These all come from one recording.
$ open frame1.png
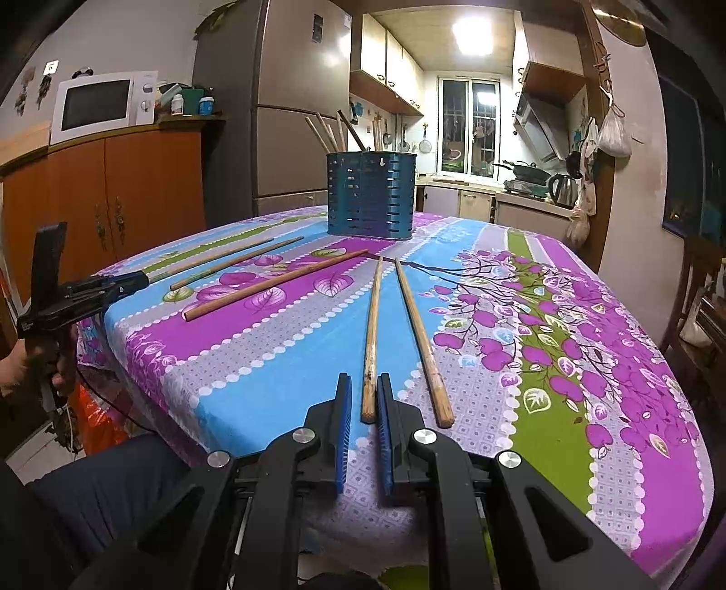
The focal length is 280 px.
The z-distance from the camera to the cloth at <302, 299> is 22.8 cm.
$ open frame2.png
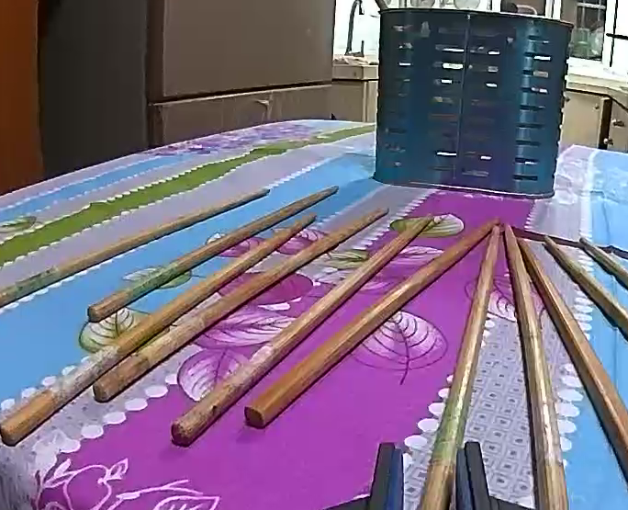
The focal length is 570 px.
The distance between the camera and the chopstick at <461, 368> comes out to 17.3 cm.
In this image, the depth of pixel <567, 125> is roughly 270.1 cm.
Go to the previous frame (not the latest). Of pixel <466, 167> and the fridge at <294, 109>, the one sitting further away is pixel <466, 167>.
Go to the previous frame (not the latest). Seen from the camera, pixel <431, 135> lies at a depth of 288.1 cm.
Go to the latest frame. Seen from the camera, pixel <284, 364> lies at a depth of 18.4 cm.
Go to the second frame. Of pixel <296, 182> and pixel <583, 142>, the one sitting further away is pixel <583, 142>.
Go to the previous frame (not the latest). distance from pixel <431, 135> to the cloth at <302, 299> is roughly 352.0 cm
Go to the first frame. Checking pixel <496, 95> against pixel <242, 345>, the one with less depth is pixel <242, 345>.
